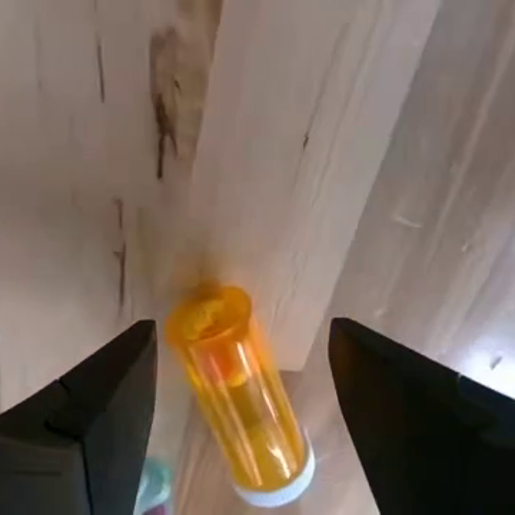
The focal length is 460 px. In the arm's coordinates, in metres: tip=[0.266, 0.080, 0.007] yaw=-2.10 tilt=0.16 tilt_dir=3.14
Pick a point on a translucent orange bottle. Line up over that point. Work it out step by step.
Translucent orange bottle: pixel (239, 394)
Spot straight below the gripper: (243, 309)
Offset right in the picture ≈ -0.001 m
Offset up in the picture ≈ -0.020 m
Picture right, in the arm's axes = (cos(yaw), sin(yaw)) = (cos(-2.10), sin(-2.10)) = (-0.505, -0.863)
Picture up, in the arm's axes = (-sin(yaw), cos(yaw)) = (0.863, -0.505)
Move = offset right · picture right + offset up · picture up = -0.001 · (-0.505, -0.863) + (-0.020) · (0.863, -0.505) = (-0.017, 0.011) m
New position = tip + move = (0.266, 0.080) + (-0.017, 0.011) = (0.249, 0.091) m
Length of the move = √((-0.017)² + 0.011²) = 0.02025 m
Lined up before the move (within 0.02 m)? 0.02025 ≥ 0.02, so no
